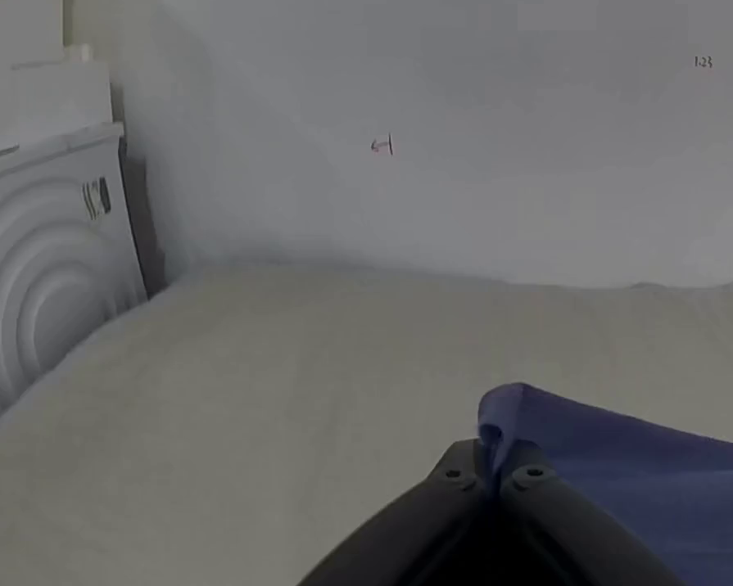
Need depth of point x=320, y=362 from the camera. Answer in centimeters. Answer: Approx. 67.1 cm.
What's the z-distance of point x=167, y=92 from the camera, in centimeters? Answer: Approx. 99.2 cm.
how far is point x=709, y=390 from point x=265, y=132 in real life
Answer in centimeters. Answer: Approx. 95.3 cm.
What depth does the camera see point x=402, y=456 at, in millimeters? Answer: Approx. 491 mm.
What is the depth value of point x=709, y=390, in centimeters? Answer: Approx. 49.2 cm.
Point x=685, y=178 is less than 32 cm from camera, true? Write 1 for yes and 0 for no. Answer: 0
